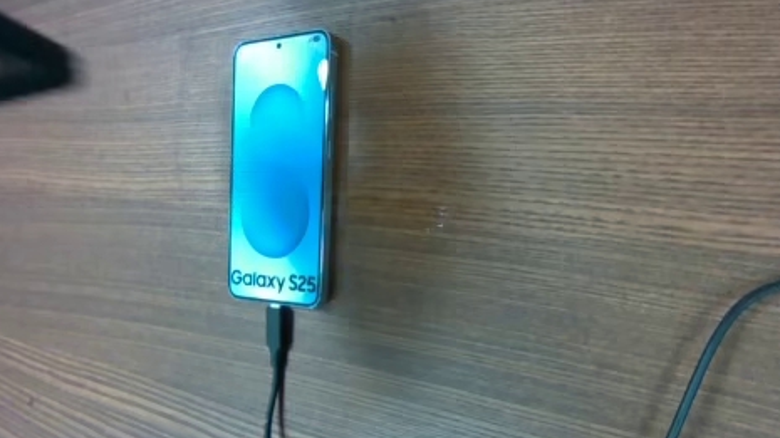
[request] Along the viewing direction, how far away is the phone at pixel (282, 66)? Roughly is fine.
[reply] About 12 in.
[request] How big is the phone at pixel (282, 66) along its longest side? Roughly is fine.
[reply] I'd guess 6 in.
